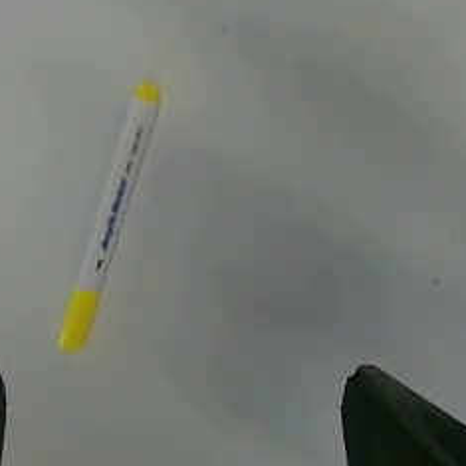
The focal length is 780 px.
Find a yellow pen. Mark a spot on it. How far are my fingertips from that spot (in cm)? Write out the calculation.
Where the fingertips would meet: at (174, 382), depth ~ 14.9 cm
Yellow pen: at (84, 300), depth ~ 34.6 cm
Forward = object depth - fingertip depth = 34.6 - 14.9 = 19.7 cm
Right of the fingertips ~ -4.4 cm
Down from the fingertips ~ -0.8 cm
Total distance = sqrt(forward**2 + right**2 + down**2) = sqrt(19.7**2 + (-4.4)**2 + (-0.8)**2) = 20.2 cm
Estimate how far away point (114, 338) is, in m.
0.35
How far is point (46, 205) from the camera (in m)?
0.35
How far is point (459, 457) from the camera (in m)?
0.10
